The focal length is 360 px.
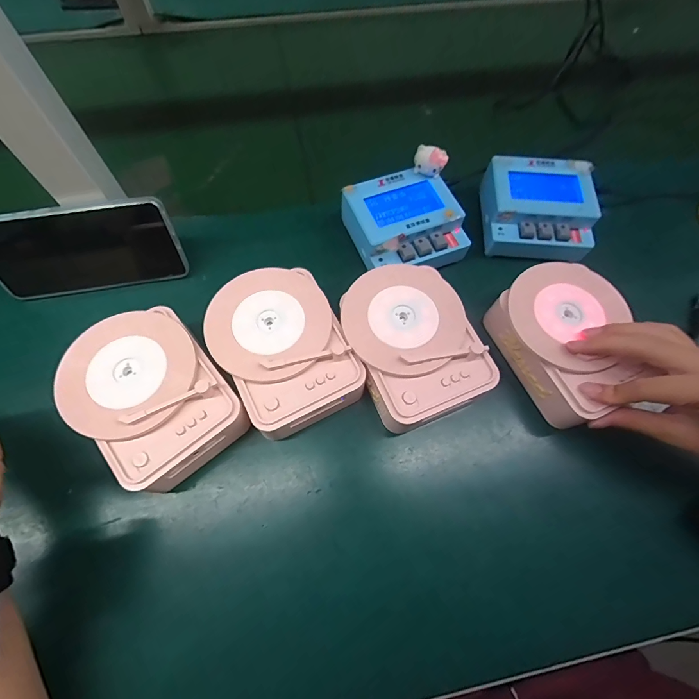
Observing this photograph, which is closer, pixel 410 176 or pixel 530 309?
pixel 530 309

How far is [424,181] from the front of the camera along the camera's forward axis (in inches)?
14.36

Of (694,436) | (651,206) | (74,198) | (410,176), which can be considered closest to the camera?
(694,436)

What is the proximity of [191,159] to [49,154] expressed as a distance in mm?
211

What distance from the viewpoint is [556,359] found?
0.944 feet

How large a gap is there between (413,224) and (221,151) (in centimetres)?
28.9

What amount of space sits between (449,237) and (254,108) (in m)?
0.37

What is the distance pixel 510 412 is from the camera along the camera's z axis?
34.0 cm

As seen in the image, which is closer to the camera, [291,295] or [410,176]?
[291,295]

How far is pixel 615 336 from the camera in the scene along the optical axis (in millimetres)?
266

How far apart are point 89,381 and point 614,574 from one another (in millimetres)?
447

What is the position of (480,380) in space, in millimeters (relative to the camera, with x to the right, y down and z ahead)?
(105, 25, 288)

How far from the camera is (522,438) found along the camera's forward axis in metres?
0.34

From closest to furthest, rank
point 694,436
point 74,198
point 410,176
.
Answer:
point 694,436
point 74,198
point 410,176

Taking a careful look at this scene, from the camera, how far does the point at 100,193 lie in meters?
0.31

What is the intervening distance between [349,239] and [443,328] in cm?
15.1

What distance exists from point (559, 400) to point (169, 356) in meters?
0.31

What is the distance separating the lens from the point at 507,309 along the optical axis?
12.22 inches

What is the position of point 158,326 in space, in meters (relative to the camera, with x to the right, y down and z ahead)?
(-0.155, -0.019, 0.293)

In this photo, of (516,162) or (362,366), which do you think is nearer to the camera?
(362,366)

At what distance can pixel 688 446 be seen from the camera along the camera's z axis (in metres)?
0.26

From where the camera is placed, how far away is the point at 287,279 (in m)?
0.31

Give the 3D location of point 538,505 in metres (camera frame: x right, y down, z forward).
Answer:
(0.176, 0.144, 0.334)
